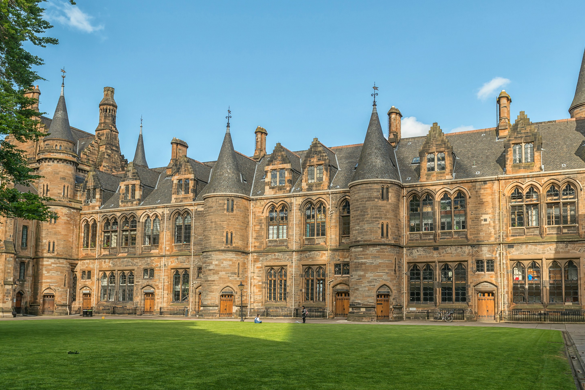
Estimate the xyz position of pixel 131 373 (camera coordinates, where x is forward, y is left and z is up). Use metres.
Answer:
(12.20, 3.22, -3.57)

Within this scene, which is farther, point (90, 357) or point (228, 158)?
point (228, 158)

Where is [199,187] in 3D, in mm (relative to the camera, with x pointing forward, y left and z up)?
(52760, 8110, 629)

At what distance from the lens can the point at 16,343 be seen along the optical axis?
18.7 meters

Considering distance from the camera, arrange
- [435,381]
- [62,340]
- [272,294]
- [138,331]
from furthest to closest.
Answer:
[272,294] > [138,331] > [62,340] > [435,381]

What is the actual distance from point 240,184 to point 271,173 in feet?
8.69

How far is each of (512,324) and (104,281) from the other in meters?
35.4

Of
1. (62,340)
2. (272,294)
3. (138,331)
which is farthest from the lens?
(272,294)

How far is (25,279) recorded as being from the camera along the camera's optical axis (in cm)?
5387

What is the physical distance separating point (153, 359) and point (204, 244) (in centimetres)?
3331

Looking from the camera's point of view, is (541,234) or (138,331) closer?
(138,331)

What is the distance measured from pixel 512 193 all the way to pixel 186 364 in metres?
33.3

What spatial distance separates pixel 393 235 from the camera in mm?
42521

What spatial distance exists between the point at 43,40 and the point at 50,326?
1467 centimetres

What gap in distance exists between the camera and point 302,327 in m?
30.1

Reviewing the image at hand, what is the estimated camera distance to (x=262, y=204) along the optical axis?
1936 inches

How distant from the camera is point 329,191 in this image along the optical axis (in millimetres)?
46471

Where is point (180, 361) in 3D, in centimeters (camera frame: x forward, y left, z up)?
(1438, 263, -391)

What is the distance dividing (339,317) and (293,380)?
112 ft

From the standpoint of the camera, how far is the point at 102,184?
57969mm

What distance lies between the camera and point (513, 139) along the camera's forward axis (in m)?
41.9

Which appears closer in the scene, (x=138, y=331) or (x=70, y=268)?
(x=138, y=331)

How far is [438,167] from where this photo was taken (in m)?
44.1
